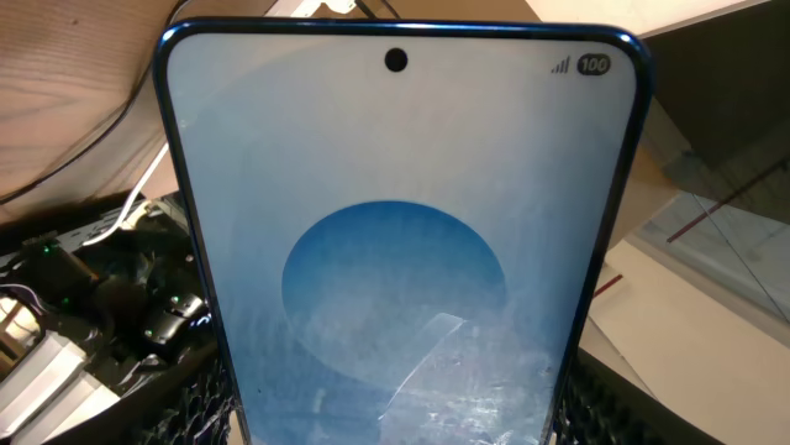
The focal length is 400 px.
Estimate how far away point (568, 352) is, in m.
0.08
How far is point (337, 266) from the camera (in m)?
0.08
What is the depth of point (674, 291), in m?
2.45
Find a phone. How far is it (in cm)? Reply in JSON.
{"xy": [401, 150], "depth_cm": 6.7}
